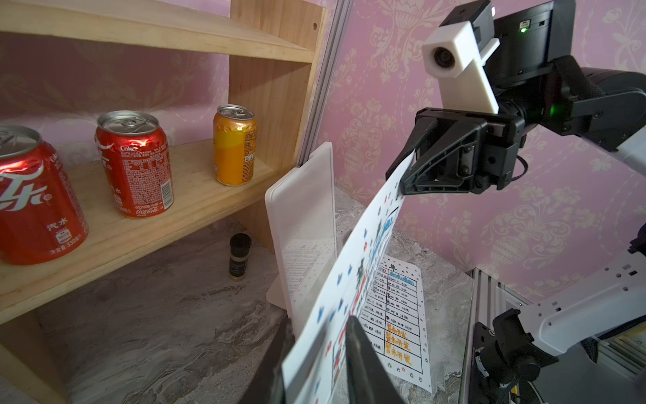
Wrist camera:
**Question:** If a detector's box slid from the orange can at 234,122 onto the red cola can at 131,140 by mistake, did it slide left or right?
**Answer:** left

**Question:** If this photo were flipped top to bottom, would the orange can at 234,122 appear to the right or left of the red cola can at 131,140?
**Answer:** right

